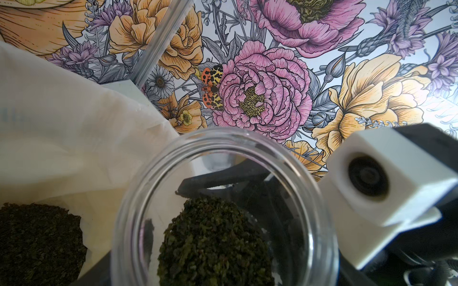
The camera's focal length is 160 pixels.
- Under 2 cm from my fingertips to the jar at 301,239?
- No
